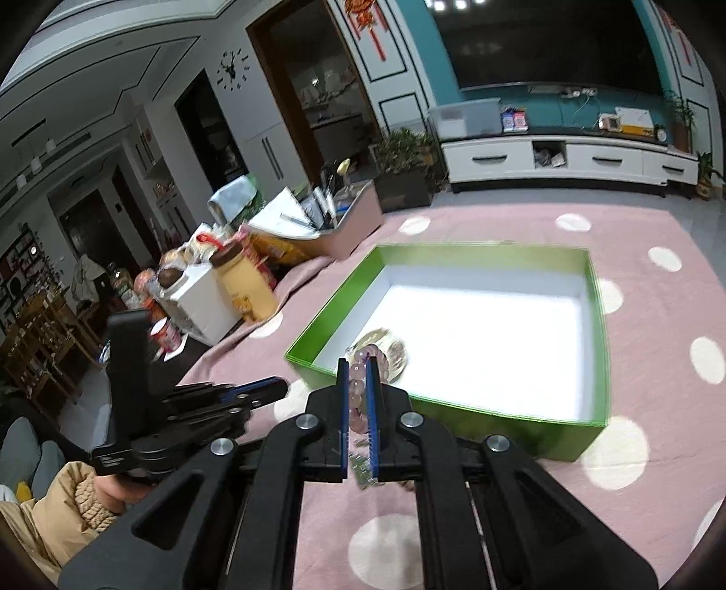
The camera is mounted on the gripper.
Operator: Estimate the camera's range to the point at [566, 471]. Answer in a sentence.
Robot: The distance between the lens and the point at [566, 471] is 14.0 centimeters.
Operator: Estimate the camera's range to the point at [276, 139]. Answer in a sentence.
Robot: The distance between the lens and the point at [276, 139] is 239.7 centimeters.
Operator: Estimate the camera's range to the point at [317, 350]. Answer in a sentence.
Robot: The distance between the lens and the point at [317, 350] is 29.5 centimeters.
